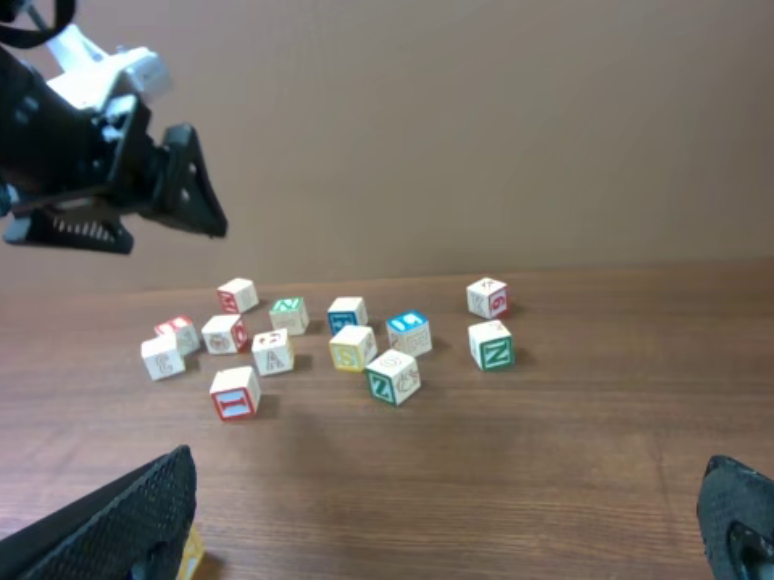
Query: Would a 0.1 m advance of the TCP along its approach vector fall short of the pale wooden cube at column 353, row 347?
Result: Yes
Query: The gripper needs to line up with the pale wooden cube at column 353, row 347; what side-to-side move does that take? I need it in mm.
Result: Should be 85 mm left.
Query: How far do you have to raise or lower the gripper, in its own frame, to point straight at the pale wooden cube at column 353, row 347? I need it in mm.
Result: It's 168 mm down in the gripper's frame.
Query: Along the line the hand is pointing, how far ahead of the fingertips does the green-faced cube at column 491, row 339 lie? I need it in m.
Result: Approx. 0.314 m.
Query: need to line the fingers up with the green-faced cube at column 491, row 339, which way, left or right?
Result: right
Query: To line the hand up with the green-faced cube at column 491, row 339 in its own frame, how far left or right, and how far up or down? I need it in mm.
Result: Move the gripper 34 mm right and 151 mm down.
